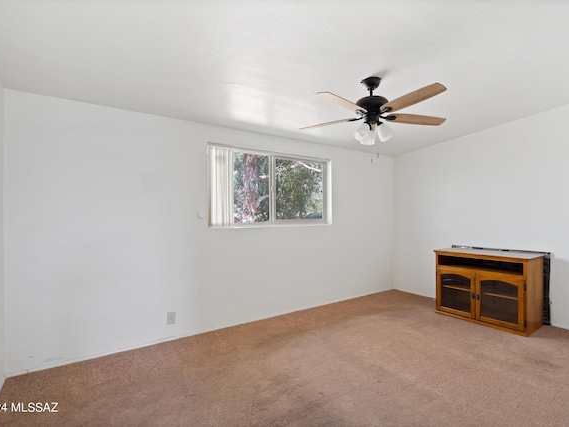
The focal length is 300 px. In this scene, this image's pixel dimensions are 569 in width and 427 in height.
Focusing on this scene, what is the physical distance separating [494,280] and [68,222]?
4195 mm

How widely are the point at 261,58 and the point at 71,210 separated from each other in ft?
6.68

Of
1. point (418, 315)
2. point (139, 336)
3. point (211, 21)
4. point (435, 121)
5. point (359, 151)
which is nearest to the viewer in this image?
point (211, 21)

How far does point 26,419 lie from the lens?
186cm

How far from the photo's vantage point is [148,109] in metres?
2.84

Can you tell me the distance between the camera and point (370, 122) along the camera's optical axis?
7.41 ft

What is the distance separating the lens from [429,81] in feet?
7.65

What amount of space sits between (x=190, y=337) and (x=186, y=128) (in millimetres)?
2167

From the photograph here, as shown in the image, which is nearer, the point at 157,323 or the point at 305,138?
the point at 157,323

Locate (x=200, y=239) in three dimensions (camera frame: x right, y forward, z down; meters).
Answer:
(-0.90, 3.21, 0.28)

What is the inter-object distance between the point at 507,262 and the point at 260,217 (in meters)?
2.85

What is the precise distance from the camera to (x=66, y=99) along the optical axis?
2.59 metres

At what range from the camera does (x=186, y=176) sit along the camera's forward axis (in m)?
3.14

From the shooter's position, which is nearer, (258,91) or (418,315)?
(258,91)

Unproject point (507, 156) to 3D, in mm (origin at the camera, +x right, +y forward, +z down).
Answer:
(2712, 3565, -692)

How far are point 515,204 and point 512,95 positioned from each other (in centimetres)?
142

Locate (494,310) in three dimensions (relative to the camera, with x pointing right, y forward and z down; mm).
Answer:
(2283, 3190, 1055)

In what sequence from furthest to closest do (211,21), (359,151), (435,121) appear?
(359,151) → (435,121) → (211,21)

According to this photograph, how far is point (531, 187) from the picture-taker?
11.1ft

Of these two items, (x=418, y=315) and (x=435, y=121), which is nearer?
(x=435, y=121)

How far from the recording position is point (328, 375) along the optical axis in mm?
2286

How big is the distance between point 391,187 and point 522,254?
2.14 meters

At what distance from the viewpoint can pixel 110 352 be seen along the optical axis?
2719 mm
